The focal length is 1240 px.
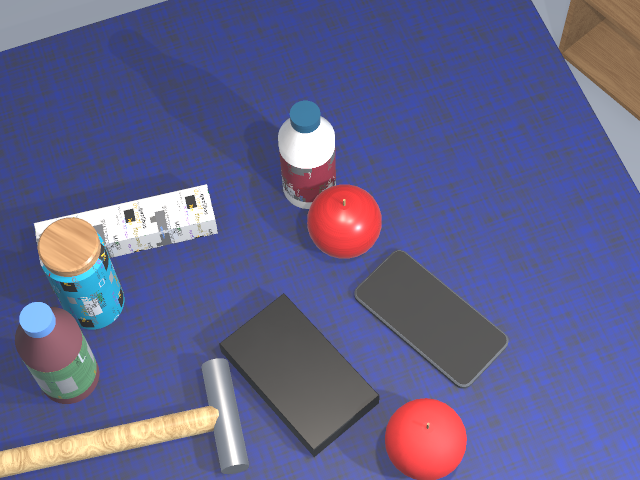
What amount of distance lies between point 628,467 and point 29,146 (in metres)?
0.718

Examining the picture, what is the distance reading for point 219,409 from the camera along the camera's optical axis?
119.8 cm

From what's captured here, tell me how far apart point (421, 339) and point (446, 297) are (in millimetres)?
53

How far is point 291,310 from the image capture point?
4.088 feet

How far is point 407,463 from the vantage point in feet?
3.747

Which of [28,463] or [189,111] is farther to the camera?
[189,111]

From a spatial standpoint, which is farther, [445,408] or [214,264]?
[214,264]

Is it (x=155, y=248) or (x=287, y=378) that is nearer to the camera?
(x=287, y=378)

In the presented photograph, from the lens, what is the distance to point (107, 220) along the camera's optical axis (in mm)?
1286

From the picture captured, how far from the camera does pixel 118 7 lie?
98.30 inches

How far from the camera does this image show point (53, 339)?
112.7 centimetres

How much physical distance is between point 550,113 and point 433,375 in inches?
13.31

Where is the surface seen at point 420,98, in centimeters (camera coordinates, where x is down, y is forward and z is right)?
(-15.8, 138.5, 11.2)

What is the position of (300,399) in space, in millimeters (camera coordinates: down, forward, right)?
(155, 1203, -19)

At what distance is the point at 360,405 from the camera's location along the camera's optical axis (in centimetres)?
119.9

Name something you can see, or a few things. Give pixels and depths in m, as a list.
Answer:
- bottle [56,353]: 1.135 m
- hammer [148,432]: 1.191 m

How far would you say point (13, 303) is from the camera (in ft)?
4.208

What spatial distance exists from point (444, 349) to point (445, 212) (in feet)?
0.525
